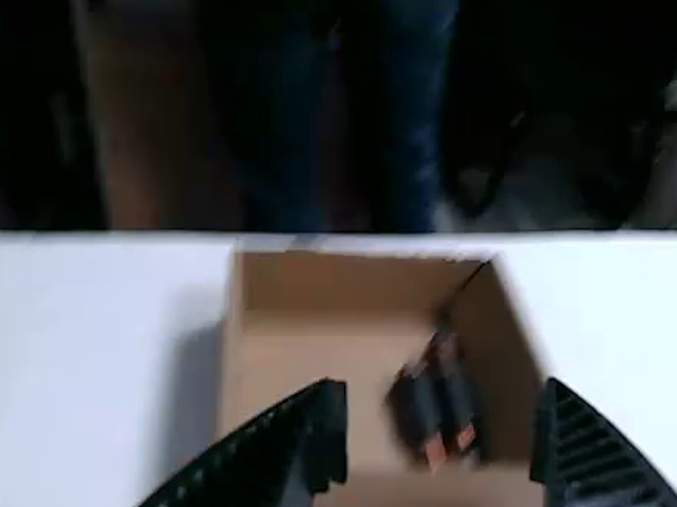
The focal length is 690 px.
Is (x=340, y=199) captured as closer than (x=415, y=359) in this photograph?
No

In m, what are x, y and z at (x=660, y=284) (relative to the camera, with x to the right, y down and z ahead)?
(0.224, 0.021, 0.472)

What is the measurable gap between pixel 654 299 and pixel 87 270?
367mm

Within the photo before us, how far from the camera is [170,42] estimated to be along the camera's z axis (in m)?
1.010

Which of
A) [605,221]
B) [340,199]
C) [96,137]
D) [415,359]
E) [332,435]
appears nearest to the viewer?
[332,435]

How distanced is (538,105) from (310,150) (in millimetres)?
835

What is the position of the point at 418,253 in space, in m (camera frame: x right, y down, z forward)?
(0.046, 0.000, 0.397)

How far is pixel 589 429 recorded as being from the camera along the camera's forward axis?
0.110m

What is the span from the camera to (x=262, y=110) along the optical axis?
2.858 ft

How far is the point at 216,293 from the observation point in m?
0.432

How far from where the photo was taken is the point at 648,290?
0.467 m

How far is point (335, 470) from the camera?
0.407 feet

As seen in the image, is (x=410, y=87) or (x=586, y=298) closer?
(x=586, y=298)

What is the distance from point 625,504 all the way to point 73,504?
0.275 meters

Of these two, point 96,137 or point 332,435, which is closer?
point 332,435

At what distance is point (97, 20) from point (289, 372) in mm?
762

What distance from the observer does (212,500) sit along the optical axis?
0.097 m

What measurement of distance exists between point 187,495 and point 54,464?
0.840 feet

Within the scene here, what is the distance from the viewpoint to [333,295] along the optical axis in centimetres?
40.7

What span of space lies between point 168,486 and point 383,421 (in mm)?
261

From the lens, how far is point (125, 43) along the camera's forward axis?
0.995 metres

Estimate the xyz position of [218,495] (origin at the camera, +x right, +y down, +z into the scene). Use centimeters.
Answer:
(-1.7, 3.4, 9.8)

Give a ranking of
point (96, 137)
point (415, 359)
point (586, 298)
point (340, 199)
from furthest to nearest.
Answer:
1. point (340, 199)
2. point (96, 137)
3. point (586, 298)
4. point (415, 359)
